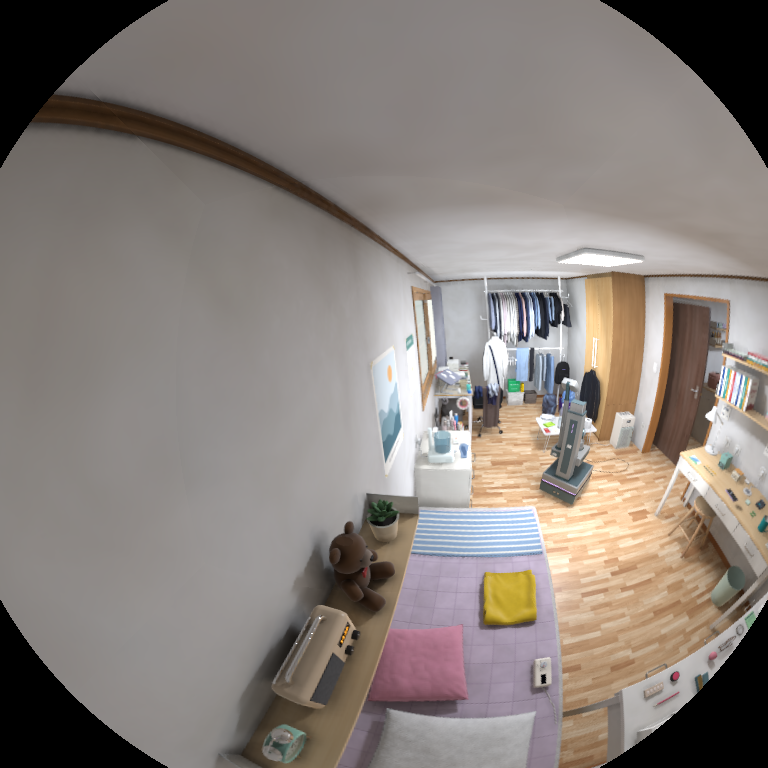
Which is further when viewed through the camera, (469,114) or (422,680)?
(422,680)

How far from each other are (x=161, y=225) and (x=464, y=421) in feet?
14.28

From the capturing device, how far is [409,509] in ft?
3.01

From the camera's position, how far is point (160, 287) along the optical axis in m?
0.24

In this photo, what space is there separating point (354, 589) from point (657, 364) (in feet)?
12.56

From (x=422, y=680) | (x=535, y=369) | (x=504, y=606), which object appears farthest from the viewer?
(x=535, y=369)

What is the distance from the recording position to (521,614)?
848mm

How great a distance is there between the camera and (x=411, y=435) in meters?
1.85

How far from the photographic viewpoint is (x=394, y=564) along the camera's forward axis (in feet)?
2.31

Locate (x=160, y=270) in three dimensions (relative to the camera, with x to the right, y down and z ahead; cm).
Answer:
(-29.4, -14.9, 23.9)

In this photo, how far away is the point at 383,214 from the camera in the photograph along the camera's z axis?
847 millimetres

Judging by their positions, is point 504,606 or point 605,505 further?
point 605,505

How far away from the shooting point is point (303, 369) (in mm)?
595

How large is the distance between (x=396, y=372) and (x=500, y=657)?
5.331 ft

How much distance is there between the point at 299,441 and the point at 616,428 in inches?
154.04

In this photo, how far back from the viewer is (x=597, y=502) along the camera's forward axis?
74.50 inches

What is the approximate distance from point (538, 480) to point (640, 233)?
8.490 feet

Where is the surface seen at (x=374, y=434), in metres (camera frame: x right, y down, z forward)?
(-0.039, 0.207, 1.072)

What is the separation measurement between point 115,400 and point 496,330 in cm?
435.1

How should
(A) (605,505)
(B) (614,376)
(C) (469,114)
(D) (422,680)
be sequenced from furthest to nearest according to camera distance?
1. (B) (614,376)
2. (A) (605,505)
3. (D) (422,680)
4. (C) (469,114)

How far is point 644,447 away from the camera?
2233mm

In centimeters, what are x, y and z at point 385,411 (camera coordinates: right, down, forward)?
(0.7, 12.8, 122.8)
